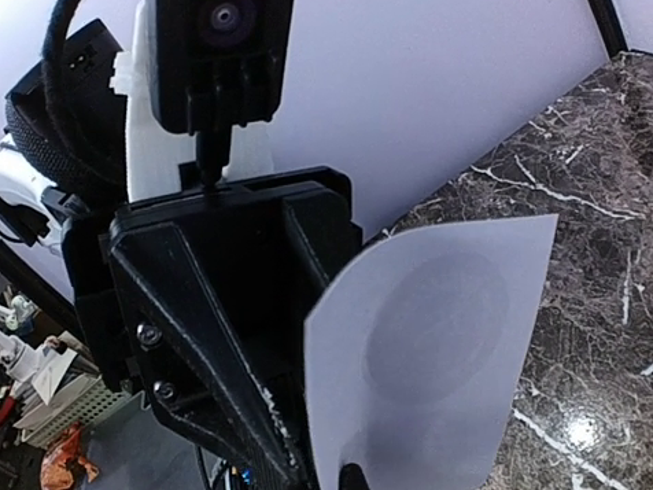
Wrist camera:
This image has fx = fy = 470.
What is the depth value of the spot at pixel column 103, row 365? Answer in centimetres.
Answer:
14.7 cm
Estimate depth: the spot at pixel column 199, row 35. Answer in centimetres.
Answer:
10.3 cm
I need to know if the spot at pixel column 184, row 95 is closer than 26 cm to the camera.
Answer:
Yep
When you look at this photo, can you tell me which of the two, the spot at pixel column 627, row 277 or the spot at pixel column 21, row 110, is positioned farther away from the camera that took it?
Answer:
The spot at pixel column 627, row 277
Tell me how far into the scene the spot at pixel column 92, row 472 sits, measured from the camera. Answer in centimetres.
Answer:
65.6 cm
For this image, determine the depth of the spot at pixel column 543, row 313. Answer in centimetres.
Answer:
41.9 cm
how far the spot at pixel column 92, row 472 from the spot at pixel column 543, row 313
Answer in centimetres.
Answer:
71.8 cm
how far the spot at pixel column 627, row 277 from the spot at pixel column 184, row 95
Answer in centimetres.
Answer:
42.5 cm
